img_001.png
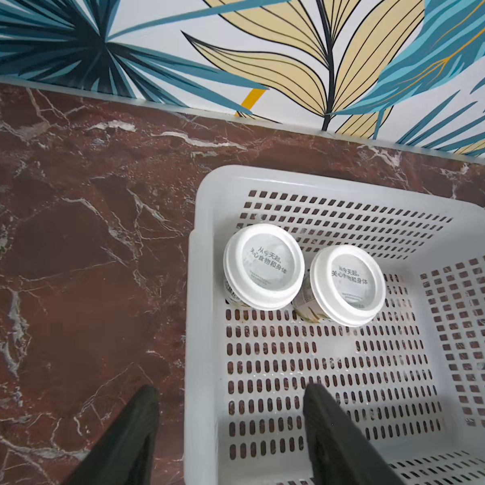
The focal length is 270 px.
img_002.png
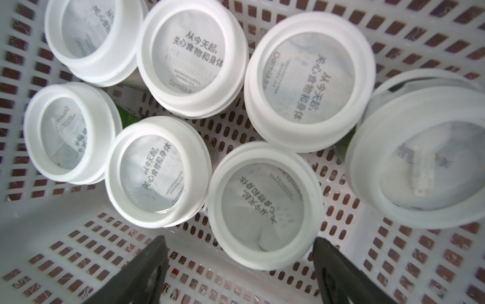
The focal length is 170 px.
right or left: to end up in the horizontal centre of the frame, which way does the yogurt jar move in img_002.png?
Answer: Right
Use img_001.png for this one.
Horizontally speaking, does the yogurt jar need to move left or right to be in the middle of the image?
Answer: Left
